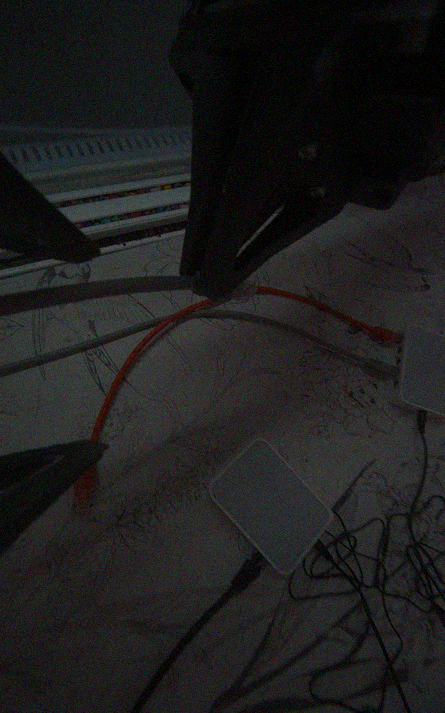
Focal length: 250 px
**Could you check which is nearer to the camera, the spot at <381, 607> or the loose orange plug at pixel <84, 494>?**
Looks like the loose orange plug at pixel <84, 494>.

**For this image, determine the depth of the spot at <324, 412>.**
About 28.8 centimetres.

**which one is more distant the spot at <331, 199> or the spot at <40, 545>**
The spot at <40, 545> sits farther back.

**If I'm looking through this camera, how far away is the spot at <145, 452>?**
I'd say 24.0 centimetres.

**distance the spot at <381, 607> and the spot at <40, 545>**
Somewhere around 30.7 centimetres.

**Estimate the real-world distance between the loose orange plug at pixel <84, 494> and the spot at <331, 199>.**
I'd say 26.6 centimetres.

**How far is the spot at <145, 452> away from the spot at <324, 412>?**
18.5 centimetres or so.

